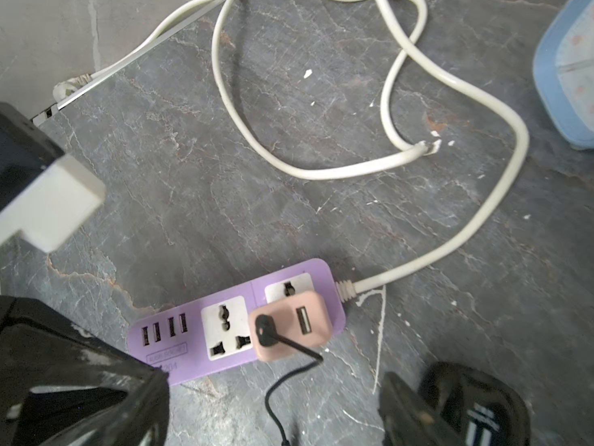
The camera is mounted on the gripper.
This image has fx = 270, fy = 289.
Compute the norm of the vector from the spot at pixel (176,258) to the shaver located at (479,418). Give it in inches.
roughly 9.2 inches
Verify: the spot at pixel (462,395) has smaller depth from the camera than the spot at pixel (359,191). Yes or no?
yes
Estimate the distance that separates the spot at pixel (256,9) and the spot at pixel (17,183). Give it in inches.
I get 12.0 inches.
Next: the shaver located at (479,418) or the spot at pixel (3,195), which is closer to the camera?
Closer: the spot at pixel (3,195)
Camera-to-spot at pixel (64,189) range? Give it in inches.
3.7 inches or so.
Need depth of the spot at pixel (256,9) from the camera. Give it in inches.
The depth is 12.0 inches.
